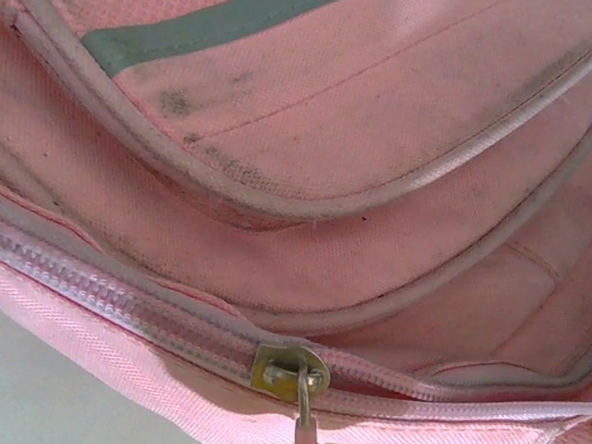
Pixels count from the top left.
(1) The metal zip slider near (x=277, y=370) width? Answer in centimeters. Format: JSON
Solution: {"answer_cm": 1.4}
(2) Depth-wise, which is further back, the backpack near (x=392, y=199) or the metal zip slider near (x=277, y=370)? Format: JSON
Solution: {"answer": "backpack"}
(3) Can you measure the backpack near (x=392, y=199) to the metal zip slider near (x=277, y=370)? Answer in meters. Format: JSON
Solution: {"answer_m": 0.066}
